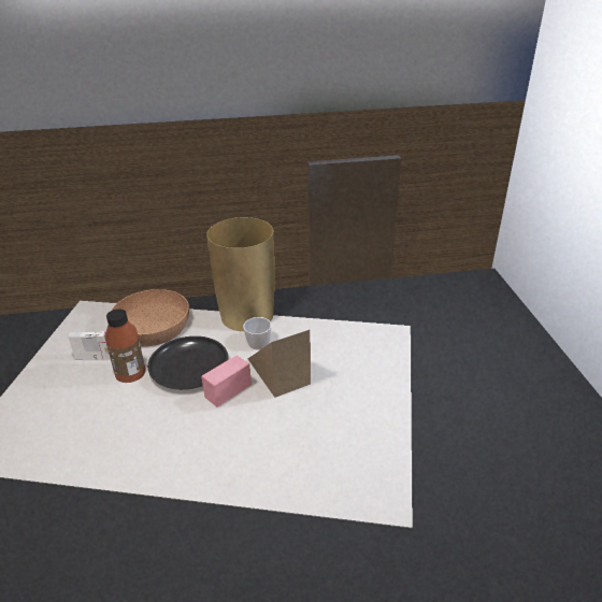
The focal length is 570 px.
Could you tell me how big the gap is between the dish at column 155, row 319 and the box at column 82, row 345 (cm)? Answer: 1.8 cm
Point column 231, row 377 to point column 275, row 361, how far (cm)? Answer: 7.5 cm
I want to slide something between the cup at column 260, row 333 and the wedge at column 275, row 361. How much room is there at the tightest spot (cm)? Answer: 1.0 cm
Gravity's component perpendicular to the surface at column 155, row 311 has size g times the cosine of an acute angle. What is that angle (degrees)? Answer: 0 degrees
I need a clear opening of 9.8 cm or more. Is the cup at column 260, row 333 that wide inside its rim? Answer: no
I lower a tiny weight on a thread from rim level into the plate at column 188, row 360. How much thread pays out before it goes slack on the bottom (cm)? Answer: 1.3 cm
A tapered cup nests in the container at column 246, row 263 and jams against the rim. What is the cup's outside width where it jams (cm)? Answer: 10.9 cm
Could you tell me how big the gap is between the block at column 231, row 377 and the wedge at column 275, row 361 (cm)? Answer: 2.0 cm
